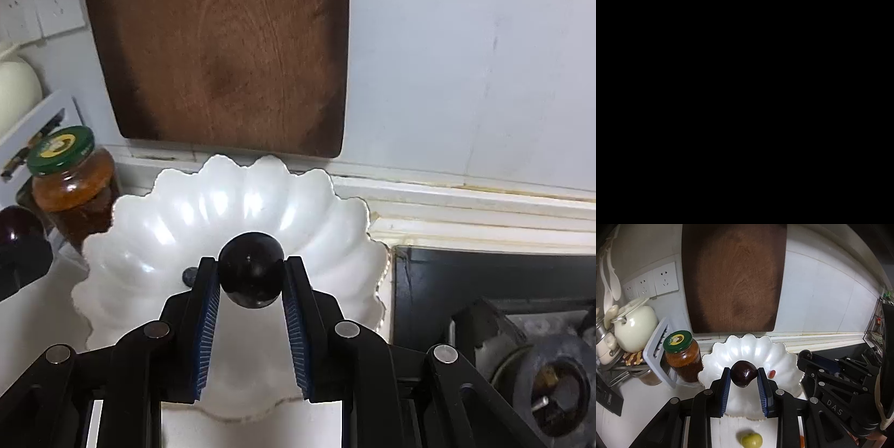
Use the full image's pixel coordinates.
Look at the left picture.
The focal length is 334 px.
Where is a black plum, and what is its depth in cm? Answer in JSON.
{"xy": [251, 275], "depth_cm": 11.3}
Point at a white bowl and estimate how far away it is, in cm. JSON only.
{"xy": [165, 232], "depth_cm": 36.5}
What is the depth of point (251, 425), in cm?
21.7
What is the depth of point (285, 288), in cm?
11.3
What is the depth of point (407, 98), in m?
0.299
